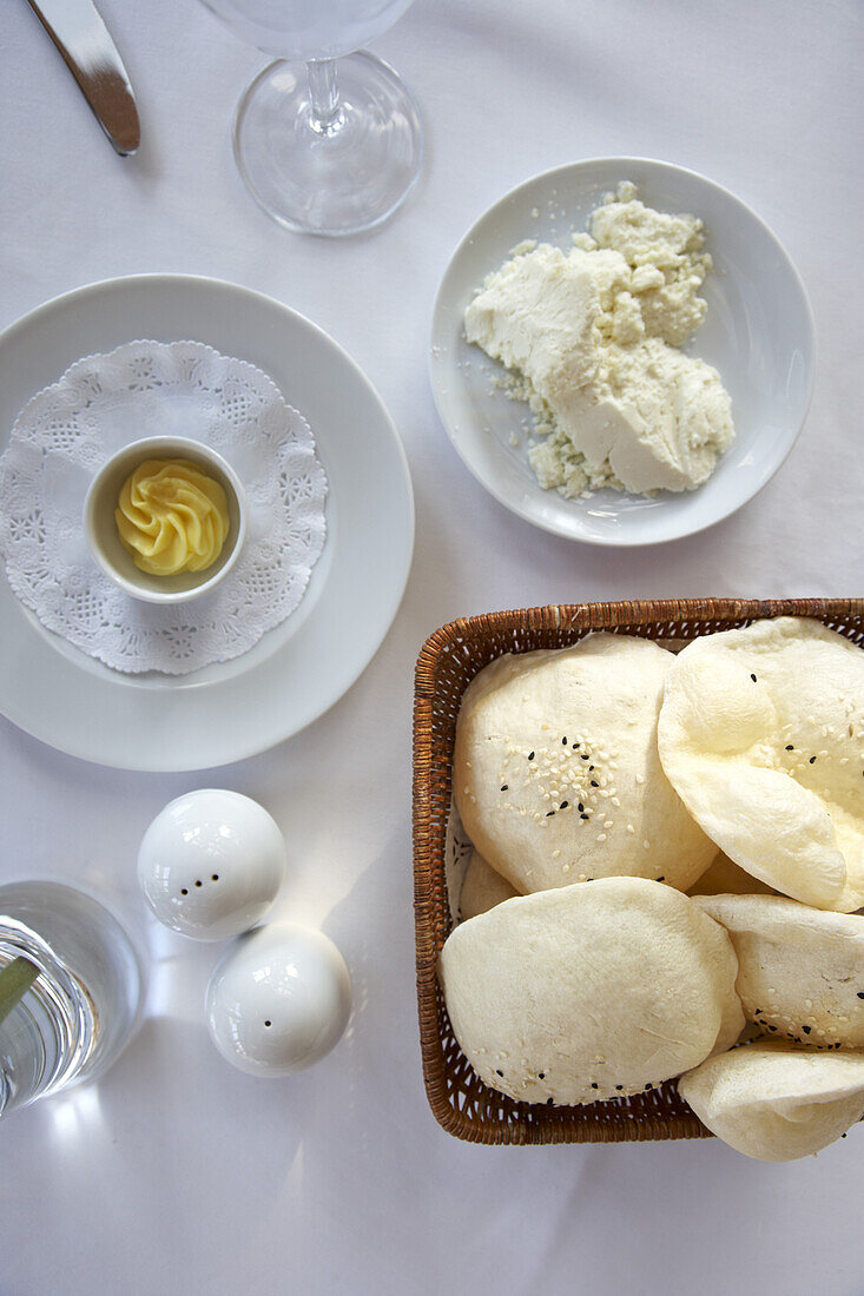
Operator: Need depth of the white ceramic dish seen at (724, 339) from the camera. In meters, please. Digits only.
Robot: 0.528
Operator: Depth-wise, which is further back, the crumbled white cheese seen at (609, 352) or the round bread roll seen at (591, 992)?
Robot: crumbled white cheese
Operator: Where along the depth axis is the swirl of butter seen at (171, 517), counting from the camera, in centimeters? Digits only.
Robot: 48.6
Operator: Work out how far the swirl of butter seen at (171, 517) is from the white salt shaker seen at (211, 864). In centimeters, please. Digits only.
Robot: 13.6
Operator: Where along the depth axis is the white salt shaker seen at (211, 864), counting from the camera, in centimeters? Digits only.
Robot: 45.8
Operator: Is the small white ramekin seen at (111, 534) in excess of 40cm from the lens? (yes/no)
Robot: Yes
